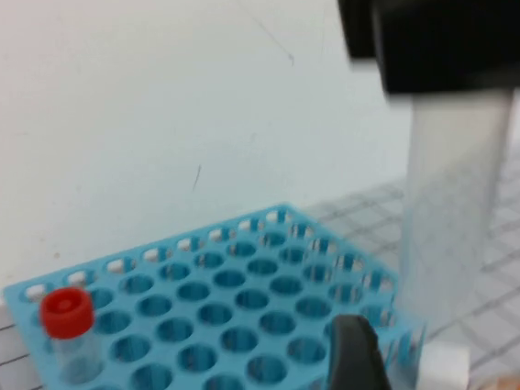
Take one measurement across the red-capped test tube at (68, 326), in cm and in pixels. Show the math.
Physical size ≈ 6.0 cm
Opposite edges: (60, 288), (82, 382)
Size in the image = √((82 - 60)² + (382 - 288)²) = 97 px
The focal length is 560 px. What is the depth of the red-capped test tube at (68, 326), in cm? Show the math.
Depth = focal length × physical size / size in the image = 560 × 6.0 / 97 = 34.6 cm
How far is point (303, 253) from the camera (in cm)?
52.4
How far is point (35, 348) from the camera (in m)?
0.384
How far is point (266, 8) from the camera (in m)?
0.534
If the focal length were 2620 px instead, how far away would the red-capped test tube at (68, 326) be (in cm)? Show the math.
Depth = focal length × physical size / size in the image = 2620 × 6.0 / 97 = 162.1 cm
